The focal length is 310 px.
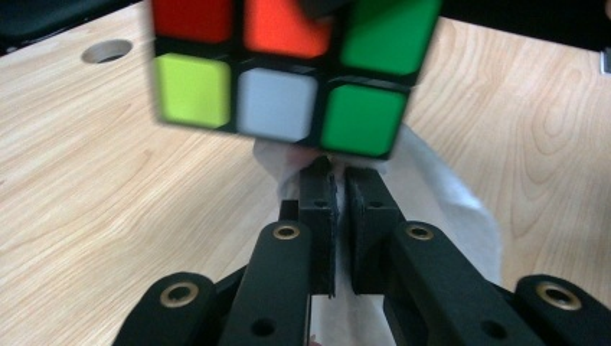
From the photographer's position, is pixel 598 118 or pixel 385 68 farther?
pixel 598 118

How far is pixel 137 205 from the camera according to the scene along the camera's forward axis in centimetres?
18.9

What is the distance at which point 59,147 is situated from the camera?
8.84 inches

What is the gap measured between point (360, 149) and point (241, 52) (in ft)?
0.159

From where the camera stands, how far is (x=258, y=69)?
0.101 m

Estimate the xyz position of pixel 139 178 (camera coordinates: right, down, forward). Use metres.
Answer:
(-0.108, 0.004, 0.203)

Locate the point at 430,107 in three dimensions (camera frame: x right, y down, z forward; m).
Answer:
(0.097, -0.050, 0.240)

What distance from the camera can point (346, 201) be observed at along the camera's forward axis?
93mm

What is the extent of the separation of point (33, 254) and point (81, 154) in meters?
0.077

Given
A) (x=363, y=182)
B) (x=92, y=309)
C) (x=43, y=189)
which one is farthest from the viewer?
(x=43, y=189)

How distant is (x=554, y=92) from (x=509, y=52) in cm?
6.4

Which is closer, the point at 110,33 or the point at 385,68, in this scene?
the point at 385,68

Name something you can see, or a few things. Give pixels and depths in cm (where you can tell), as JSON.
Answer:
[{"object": "cube", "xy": [287, 72], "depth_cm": 10.1}, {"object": "white wipe", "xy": [438, 209]}]

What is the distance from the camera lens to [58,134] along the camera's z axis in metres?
0.234

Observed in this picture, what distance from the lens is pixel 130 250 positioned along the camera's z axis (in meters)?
0.169

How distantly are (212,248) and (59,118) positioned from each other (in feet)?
0.611

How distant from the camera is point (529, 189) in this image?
7.32 inches

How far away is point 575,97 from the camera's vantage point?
0.241 m
